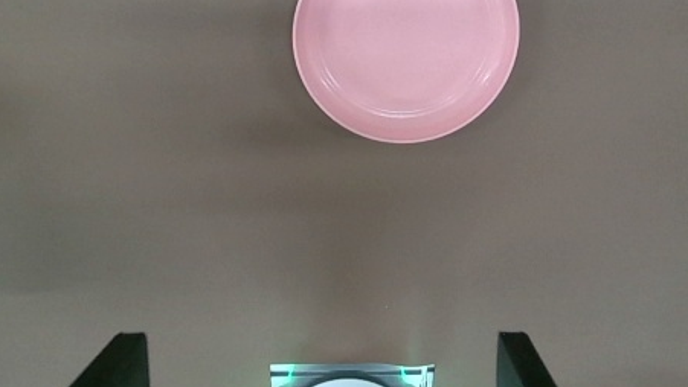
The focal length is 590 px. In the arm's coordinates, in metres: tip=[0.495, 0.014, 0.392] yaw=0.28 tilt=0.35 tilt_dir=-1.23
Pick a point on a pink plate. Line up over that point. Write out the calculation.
Pink plate: at (406, 34)
Spot straight below the gripper: (338, 4)
Gap right in the picture ≈ 0.060 m
Gap up in the picture ≈ -0.030 m
Picture right, in the arm's axes = (cos(yaw), sin(yaw)) = (cos(0.28), sin(0.28)) = (0.961, 0.276)
Picture up, in the arm's axes = (-sin(yaw), cos(yaw)) = (-0.276, 0.961)
Move = gap right × picture right + gap up × picture up = 0.060 × (0.961, 0.276) + (-0.030) × (-0.276, 0.961) = (0.066, -0.012) m
Target = tip + move = (0.495, 0.014) + (0.066, -0.012) = (0.561, 0.002) m
Length of the move = √(0.066² + (-0.012)²) = 0.067 m
Lined up to begin with (within 0.02 m)? 0.067 ≥ 0.02, so no
